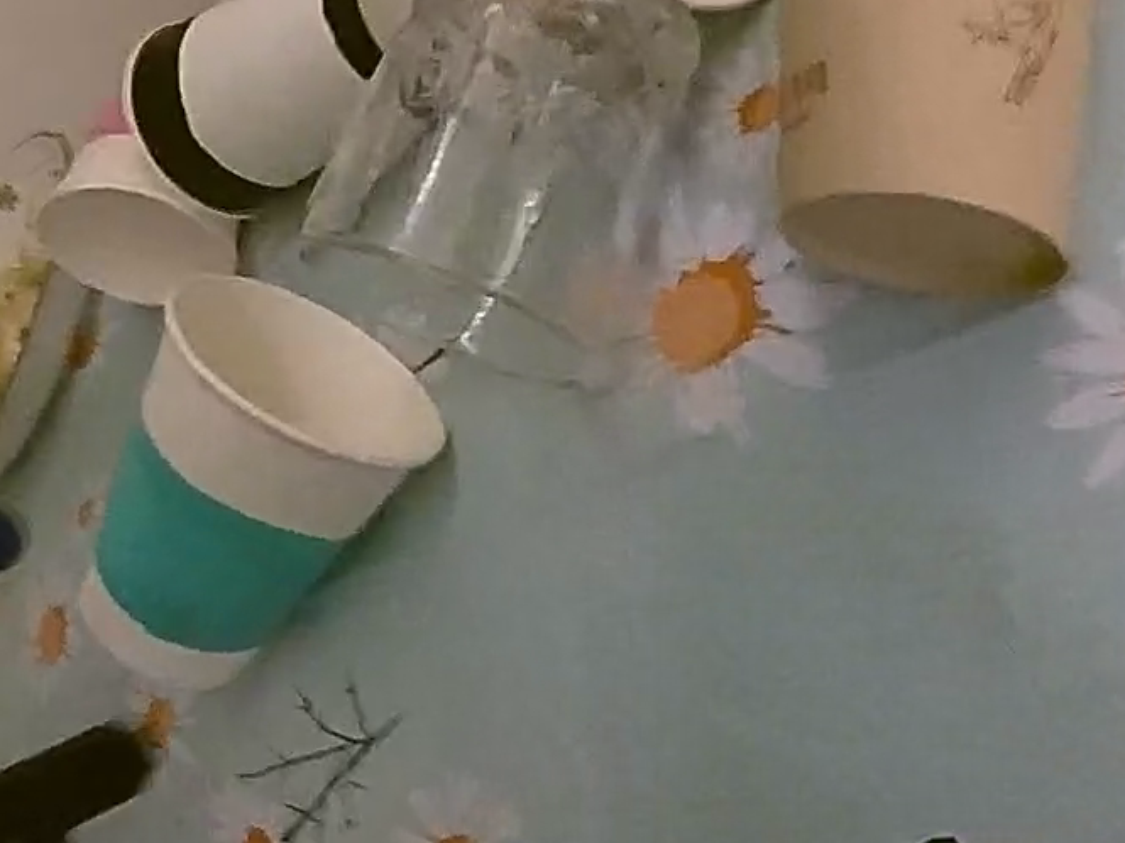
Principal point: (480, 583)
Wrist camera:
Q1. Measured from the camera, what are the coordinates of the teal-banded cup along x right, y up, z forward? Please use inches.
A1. (-2.0, 1.4, 8.6)

